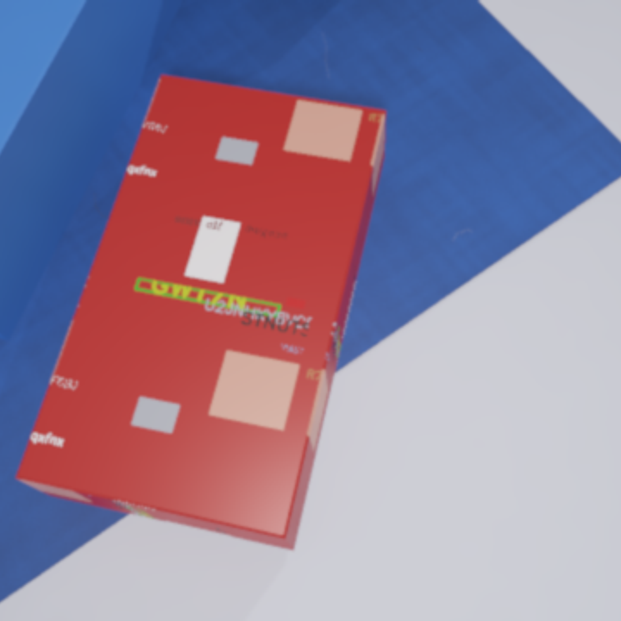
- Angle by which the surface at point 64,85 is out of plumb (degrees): 0
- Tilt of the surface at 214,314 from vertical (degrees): 90
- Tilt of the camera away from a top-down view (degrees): 23
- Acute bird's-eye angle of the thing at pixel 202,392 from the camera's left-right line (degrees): 77
